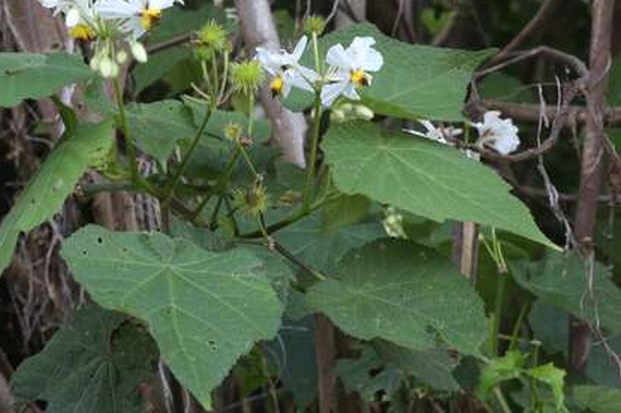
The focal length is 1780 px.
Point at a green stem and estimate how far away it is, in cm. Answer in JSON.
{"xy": [313, 153], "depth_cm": 93.5}
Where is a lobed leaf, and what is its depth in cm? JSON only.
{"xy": [424, 177], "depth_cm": 88.3}
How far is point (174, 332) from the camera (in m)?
0.812
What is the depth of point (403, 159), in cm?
89.9
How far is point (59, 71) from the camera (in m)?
0.889
